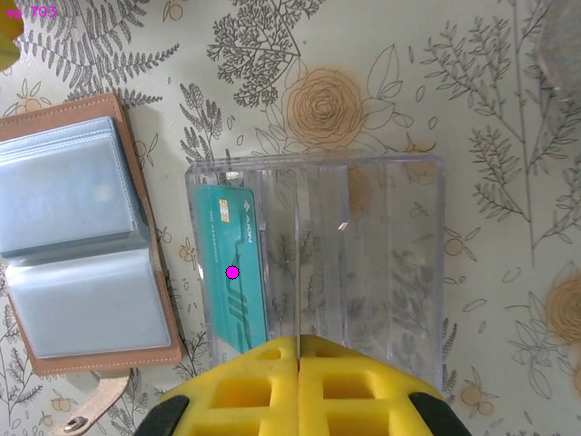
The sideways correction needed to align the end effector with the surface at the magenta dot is 31 millimetres left.
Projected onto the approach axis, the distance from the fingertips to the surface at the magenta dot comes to 77 millimetres.
